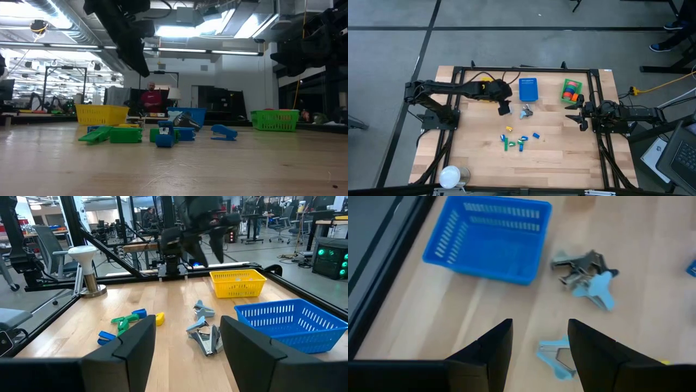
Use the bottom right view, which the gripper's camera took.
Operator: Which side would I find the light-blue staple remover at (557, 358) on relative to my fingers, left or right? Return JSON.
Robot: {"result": "right"}
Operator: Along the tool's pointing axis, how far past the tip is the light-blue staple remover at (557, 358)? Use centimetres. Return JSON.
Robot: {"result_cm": 9.1}
